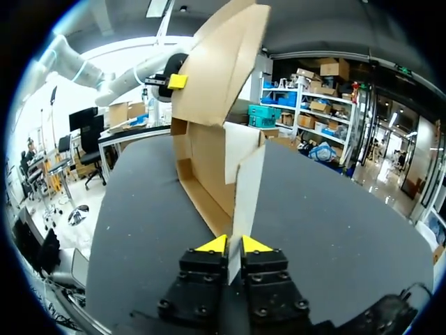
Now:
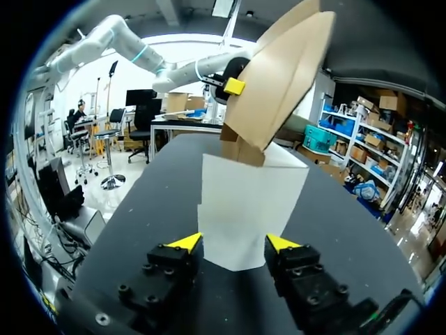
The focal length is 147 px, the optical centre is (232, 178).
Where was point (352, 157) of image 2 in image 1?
[301, 125]
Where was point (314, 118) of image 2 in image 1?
[255, 97]
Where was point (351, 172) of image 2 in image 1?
[302, 139]
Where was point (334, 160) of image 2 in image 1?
[282, 132]
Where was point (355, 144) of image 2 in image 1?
[300, 113]
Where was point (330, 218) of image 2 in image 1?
[293, 181]
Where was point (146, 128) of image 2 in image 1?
[95, 148]
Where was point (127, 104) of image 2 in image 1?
[71, 129]
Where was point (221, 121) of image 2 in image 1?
[165, 120]
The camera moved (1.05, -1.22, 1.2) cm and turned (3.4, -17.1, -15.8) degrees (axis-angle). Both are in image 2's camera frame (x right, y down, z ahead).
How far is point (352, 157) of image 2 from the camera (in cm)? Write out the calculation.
Match in image 1: (301, 125)
Lens distortion: too large to triangulate
Depth by eye ≈ 202.3 cm
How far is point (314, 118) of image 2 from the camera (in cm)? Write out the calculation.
Match in image 1: (255, 97)
Lens distortion: too large to triangulate
Depth by eye ≈ 302.4 cm
